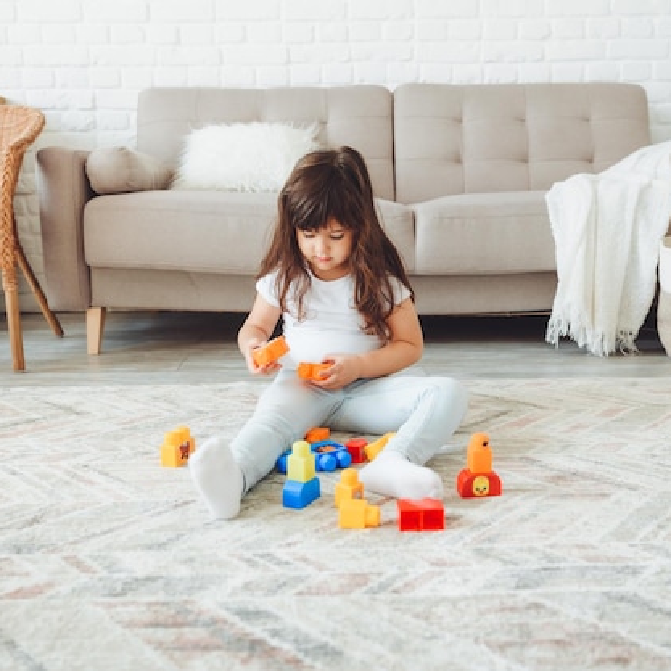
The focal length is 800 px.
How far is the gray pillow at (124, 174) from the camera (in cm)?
230.1
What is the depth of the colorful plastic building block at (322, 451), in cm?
129.8
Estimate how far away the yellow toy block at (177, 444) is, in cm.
130.4
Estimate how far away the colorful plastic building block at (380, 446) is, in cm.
130.9
